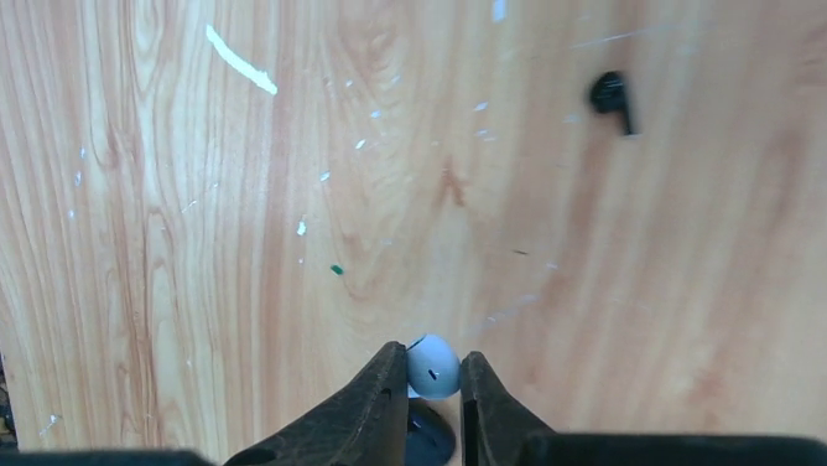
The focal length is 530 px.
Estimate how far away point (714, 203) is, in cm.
25.9
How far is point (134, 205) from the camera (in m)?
0.231
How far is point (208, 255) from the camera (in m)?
0.243
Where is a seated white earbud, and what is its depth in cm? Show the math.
Pixel: (432, 364)
Edge pixels: (433, 335), (433, 399)
Size in the image = 399 - 335 = 64 px
True size ≈ 1.7 cm
Depth = focal length · true size / size in the image = 530 · 1.7 / 64 = 14.1 cm
